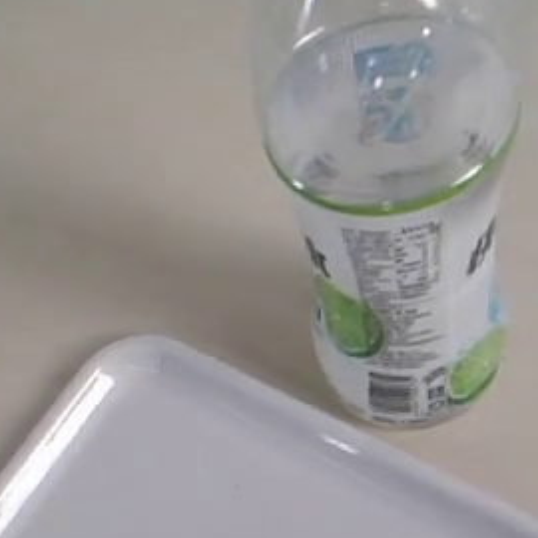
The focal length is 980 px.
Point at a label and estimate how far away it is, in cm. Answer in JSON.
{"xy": [411, 317], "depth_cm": 32.0}
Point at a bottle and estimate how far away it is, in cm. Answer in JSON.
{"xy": [385, 78], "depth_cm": 24.0}
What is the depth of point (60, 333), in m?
0.447
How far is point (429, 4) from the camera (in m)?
0.227
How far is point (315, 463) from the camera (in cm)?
38.7
